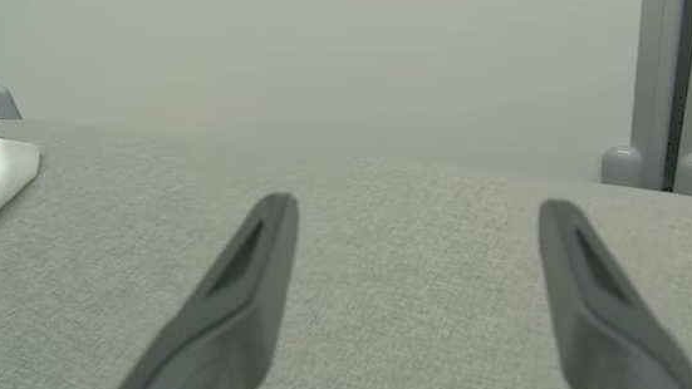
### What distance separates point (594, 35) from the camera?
Around 21.0 inches.

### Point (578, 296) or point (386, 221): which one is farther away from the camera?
Point (386, 221).

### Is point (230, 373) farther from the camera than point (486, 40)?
No.

